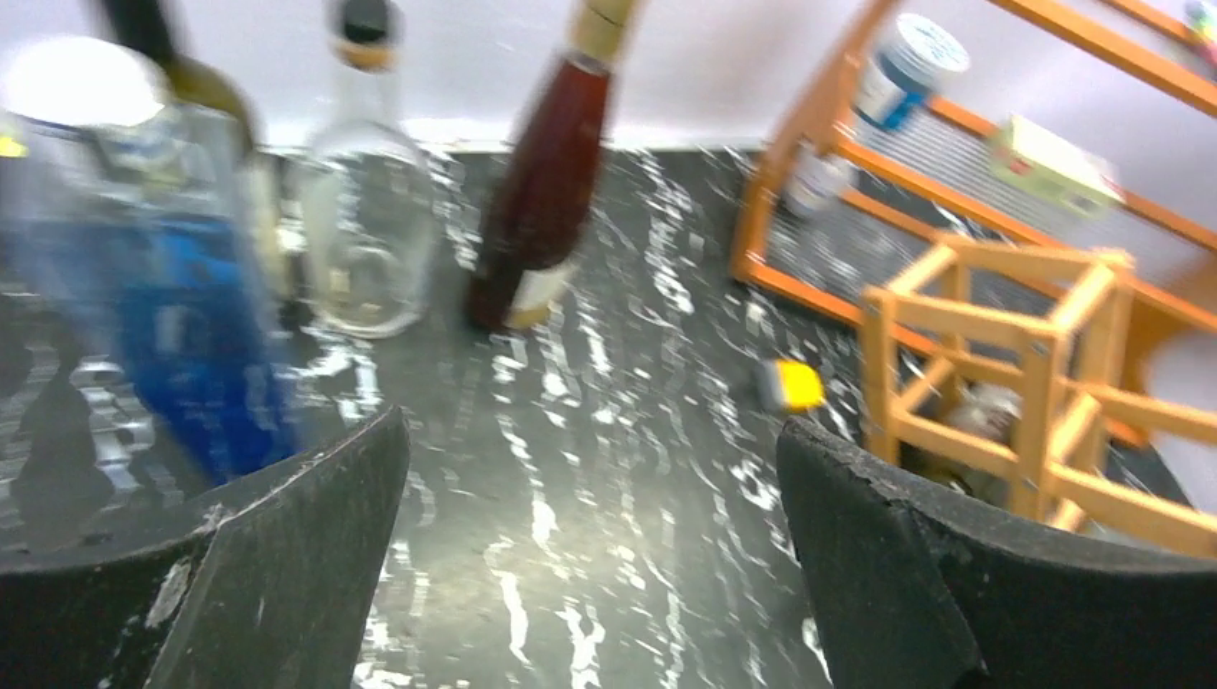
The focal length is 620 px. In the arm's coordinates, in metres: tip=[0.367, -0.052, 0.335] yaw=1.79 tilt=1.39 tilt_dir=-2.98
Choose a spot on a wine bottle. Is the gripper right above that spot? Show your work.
Wine bottle: at (534, 214)
Where the gripper would land: (444, 597)
Gap right in the image ~ 0.016 m
Gap up in the image ~ 0.208 m
Image right, in the arm's axes = (cos(yaw), sin(yaw)) = (cos(1.79), sin(1.79)) = (-0.217, 0.976)
Image up, in the arm's axes = (-sin(yaw), cos(yaw)) = (-0.976, -0.217)
Move = gap right * image right + gap up * image up = 0.016 * (-0.217, 0.976) + 0.208 * (-0.976, -0.217) = (-0.206, -0.030) m
New position = tip + move = (0.367, -0.052) + (-0.206, -0.030) = (0.161, -0.082) m
Length of the move = sqrt((-0.206)**2 + (-0.030)**2) = 0.208 m
Lined up (within 0.02 m)? 0.208 >= 0.02, so no
